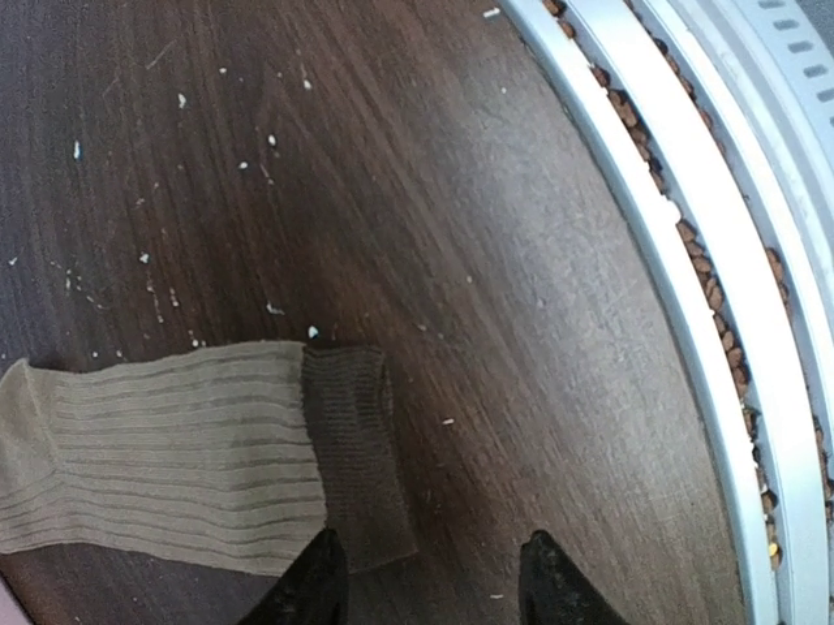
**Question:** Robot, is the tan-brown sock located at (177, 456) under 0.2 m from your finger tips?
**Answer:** Yes

